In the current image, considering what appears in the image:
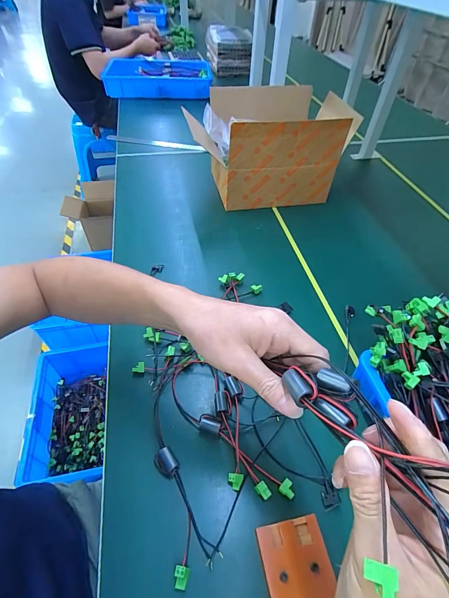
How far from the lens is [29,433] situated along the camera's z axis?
951 millimetres

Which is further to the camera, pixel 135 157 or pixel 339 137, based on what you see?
pixel 135 157

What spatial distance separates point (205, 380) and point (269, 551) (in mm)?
224

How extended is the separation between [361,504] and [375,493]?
1.1cm

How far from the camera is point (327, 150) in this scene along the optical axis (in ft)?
2.28

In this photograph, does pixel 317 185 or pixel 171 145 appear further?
pixel 171 145

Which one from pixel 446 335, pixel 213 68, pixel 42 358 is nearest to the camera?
pixel 446 335

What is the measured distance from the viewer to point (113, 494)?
1.316 ft

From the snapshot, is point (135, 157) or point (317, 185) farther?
point (135, 157)

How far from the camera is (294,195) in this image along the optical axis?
0.78 metres

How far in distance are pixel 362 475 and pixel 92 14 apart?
7.435 feet

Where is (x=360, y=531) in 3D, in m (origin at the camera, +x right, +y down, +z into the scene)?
(0.080, 0.137, 0.180)

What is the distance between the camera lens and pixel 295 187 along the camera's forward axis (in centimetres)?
75.7

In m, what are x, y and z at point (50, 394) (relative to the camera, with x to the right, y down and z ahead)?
(-0.599, 0.330, 1.066)

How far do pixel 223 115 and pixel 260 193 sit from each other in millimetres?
282

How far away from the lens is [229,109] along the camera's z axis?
844 mm

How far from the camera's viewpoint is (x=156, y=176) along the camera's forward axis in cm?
91.4

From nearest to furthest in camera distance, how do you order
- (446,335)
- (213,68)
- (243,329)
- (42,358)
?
(243,329)
(446,335)
(42,358)
(213,68)

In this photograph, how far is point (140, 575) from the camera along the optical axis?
341mm

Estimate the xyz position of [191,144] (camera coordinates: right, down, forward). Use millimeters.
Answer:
(-104, -491, 999)

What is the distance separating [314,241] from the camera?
0.70 metres

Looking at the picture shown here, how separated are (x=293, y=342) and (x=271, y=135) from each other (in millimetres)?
543

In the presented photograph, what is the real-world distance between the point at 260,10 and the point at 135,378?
1.09 m
